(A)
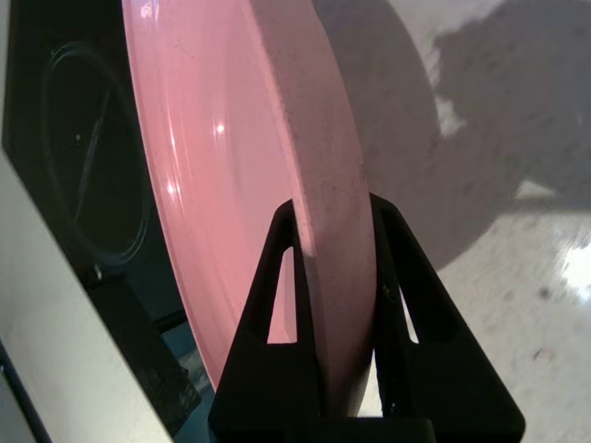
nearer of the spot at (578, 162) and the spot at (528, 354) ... the spot at (578, 162)
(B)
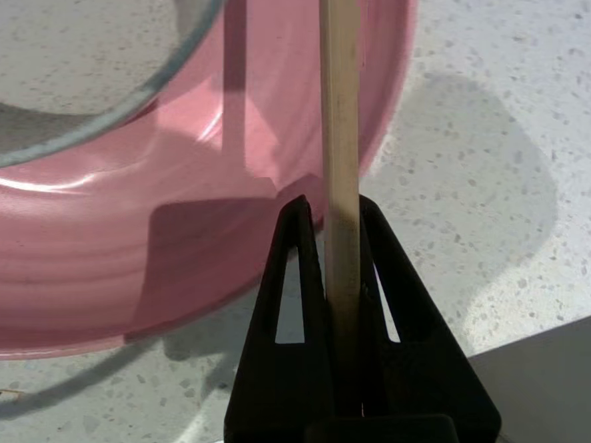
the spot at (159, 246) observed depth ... 0.138m
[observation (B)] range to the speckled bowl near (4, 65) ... 0.122m
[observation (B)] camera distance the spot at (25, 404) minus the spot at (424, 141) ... -0.030m
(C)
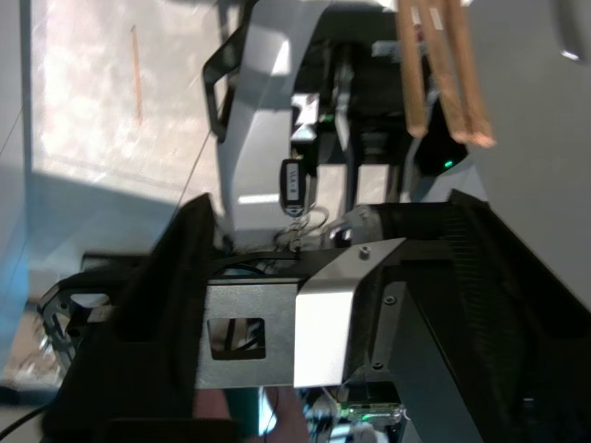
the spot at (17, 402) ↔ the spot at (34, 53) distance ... 2.433m
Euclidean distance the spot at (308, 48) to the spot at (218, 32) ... 0.327m
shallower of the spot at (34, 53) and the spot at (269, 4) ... the spot at (269, 4)
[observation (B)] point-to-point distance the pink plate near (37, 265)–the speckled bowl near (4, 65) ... 0.058m
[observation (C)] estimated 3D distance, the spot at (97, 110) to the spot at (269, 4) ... 0.585m
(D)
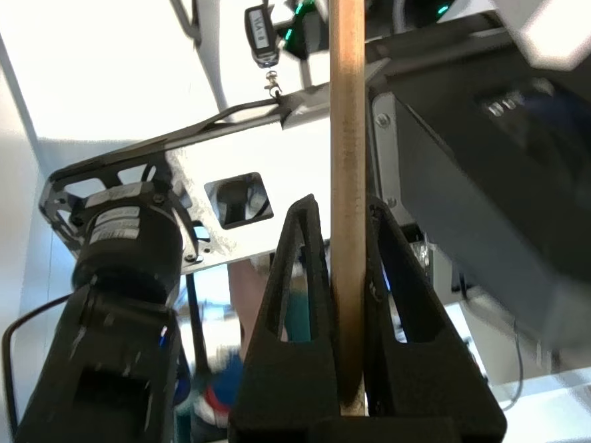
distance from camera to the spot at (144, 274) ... 0.333m
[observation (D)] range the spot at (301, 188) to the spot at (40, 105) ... 0.920m
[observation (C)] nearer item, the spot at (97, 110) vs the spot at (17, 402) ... the spot at (97, 110)
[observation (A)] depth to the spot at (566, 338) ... 0.170m
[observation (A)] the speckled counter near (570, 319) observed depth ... 0.169m
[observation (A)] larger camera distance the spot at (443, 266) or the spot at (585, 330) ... the spot at (443, 266)
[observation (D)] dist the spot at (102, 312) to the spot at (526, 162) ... 0.305m
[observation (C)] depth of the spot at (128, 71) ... 0.912m
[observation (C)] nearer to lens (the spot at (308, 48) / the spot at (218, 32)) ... the spot at (308, 48)
